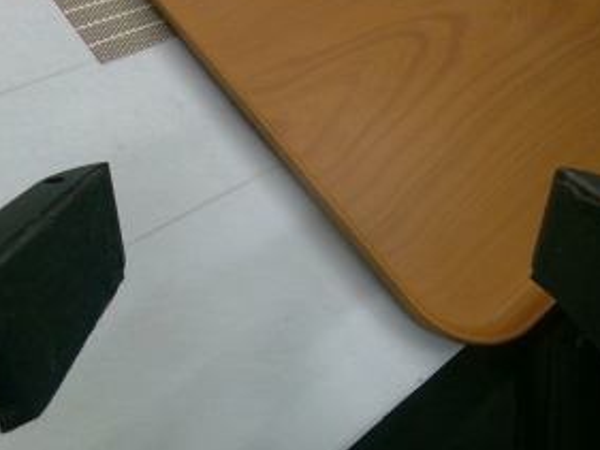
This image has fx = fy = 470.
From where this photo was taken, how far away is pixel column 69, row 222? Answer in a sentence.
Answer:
The z-distance from the camera to pixel column 69, row 222 is 7.5 cm.
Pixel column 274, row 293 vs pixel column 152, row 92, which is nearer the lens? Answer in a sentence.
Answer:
Of the two, pixel column 274, row 293 and pixel column 152, row 92, the one nearest the camera is pixel column 274, row 293.
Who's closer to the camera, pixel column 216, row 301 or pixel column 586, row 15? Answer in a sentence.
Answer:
Of pixel column 586, row 15 and pixel column 216, row 301, the one nearer the lens is pixel column 216, row 301.
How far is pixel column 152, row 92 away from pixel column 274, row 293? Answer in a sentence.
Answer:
The segment joining pixel column 152, row 92 and pixel column 274, row 293 has a length of 10.9 cm.
